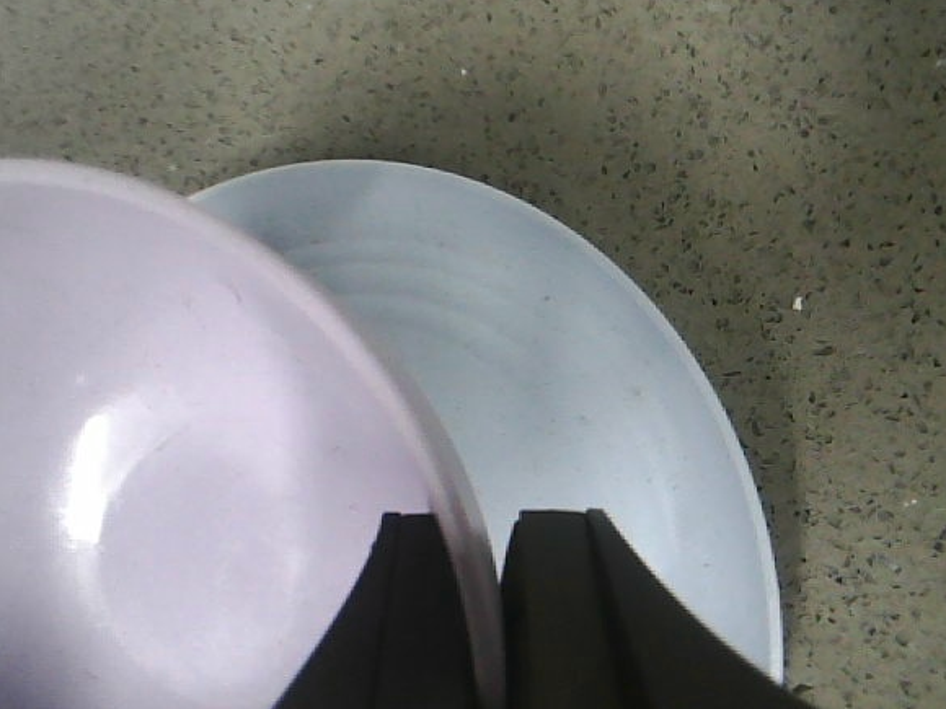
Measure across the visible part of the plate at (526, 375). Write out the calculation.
Physical span: about 15.6 cm
Endpoints: (347, 161), (779, 678)
Span in the image = sqrt((779 - 347)^2 + (678 - 161)^2) = 674 px
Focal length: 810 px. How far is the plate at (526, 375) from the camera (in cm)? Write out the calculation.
Depth = focal length * physical span / span in the image = 810 * 15.6 / 674 = 18.7 cm
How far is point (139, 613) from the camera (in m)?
0.16
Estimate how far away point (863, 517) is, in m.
0.18
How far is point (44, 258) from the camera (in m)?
0.13
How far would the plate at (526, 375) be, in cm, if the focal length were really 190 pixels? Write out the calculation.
Depth = focal length * physical span / span in the image = 190 * 15.6 / 674 = 4.4 cm
